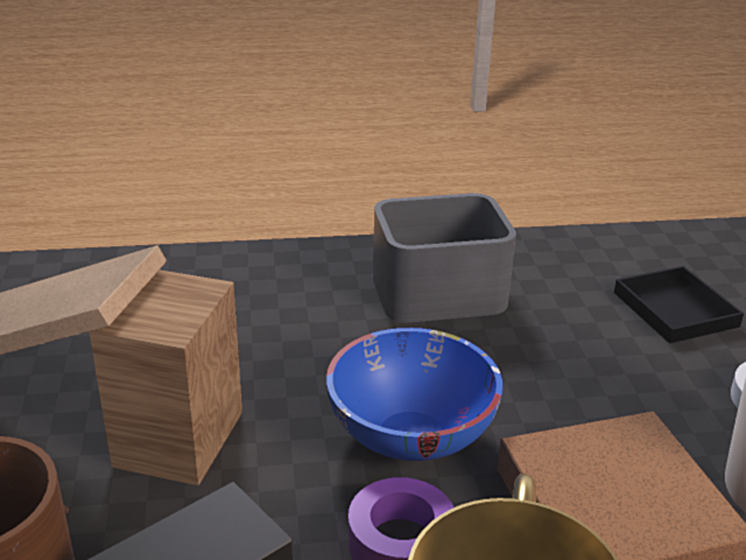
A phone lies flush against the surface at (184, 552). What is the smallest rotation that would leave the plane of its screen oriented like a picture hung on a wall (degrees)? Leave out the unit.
90

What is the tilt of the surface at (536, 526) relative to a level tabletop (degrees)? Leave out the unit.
87

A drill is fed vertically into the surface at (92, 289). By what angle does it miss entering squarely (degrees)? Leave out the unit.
25

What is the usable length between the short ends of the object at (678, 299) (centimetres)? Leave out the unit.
6.3

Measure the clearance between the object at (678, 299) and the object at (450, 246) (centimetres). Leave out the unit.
8.0

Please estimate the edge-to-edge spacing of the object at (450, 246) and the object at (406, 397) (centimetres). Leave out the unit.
6.6

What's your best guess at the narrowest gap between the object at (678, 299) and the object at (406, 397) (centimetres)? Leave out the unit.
15.3

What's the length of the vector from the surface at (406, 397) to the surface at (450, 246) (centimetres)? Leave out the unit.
11.1

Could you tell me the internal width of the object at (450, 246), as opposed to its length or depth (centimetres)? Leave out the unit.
6.4

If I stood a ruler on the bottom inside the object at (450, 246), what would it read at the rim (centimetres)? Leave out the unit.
5.3

